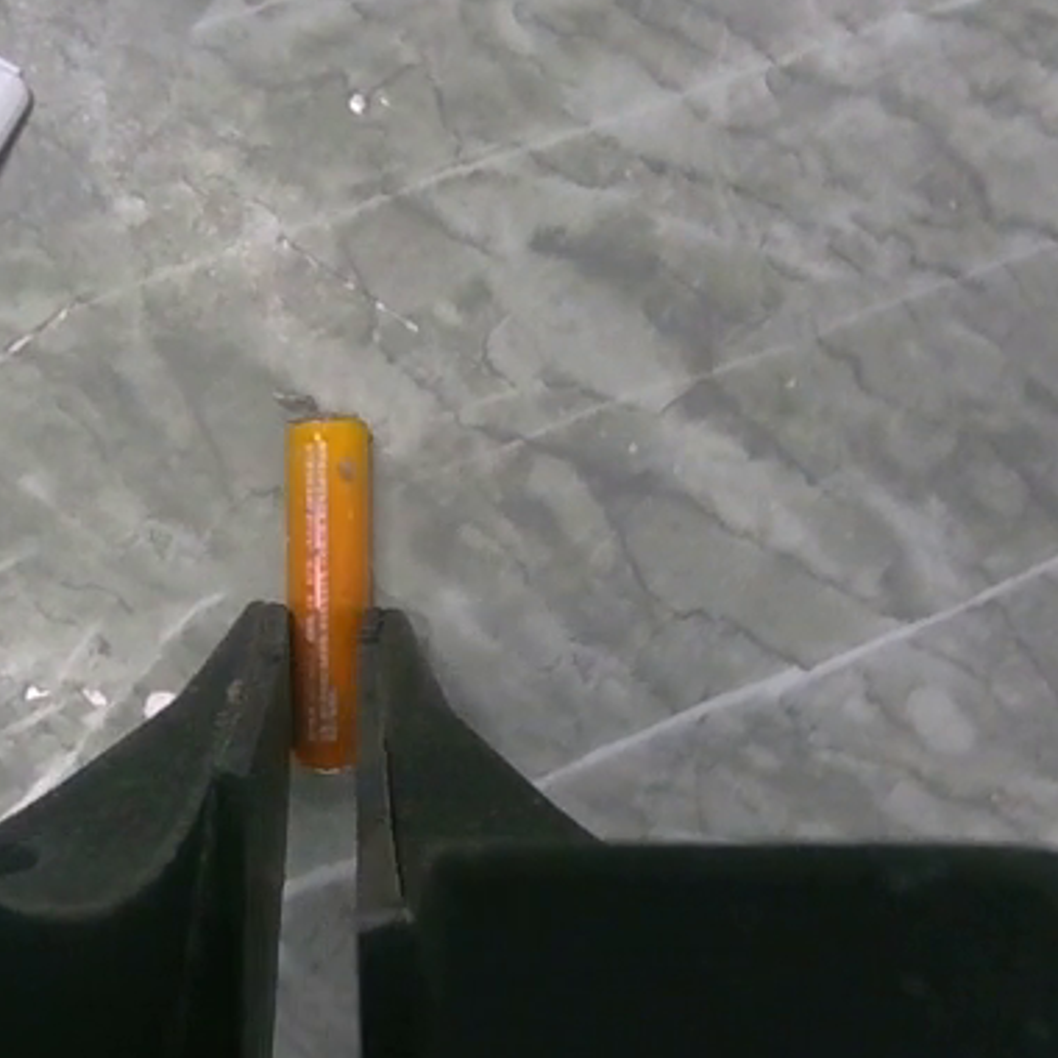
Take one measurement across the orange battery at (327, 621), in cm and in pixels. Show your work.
Real size ≈ 4.3 cm
Edge pixels: (327, 419), (327, 769)
Size in the image = 769 − 419 = 350 px
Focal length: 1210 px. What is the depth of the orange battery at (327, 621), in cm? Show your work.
Depth = focal length × real size ÷ size in the image = 1210 × 4.3 ÷ 350 = 14.9 cm
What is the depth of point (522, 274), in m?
0.16
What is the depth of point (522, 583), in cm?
15.5
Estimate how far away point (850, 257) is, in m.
0.16
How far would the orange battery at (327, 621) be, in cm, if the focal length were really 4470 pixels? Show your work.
Depth = focal length × real size ÷ size in the image = 4470 × 4.3 ÷ 350 = 54.9 cm
